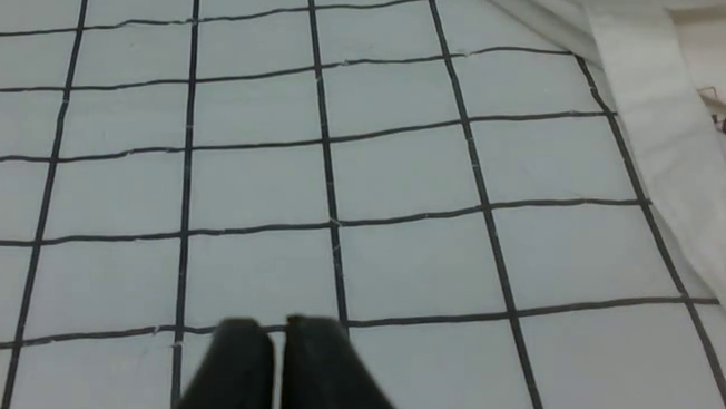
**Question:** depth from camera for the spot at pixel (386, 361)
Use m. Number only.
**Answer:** 0.278

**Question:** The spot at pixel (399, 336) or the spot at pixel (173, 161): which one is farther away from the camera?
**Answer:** spot at pixel (173, 161)

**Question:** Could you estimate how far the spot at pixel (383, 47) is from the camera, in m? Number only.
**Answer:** 0.373

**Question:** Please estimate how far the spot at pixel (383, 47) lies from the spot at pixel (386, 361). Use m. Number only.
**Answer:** 0.139

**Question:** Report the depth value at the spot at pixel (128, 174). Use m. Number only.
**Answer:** 0.327

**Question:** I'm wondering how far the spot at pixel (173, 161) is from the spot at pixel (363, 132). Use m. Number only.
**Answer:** 0.065

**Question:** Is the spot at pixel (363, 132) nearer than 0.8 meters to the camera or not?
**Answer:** Yes.

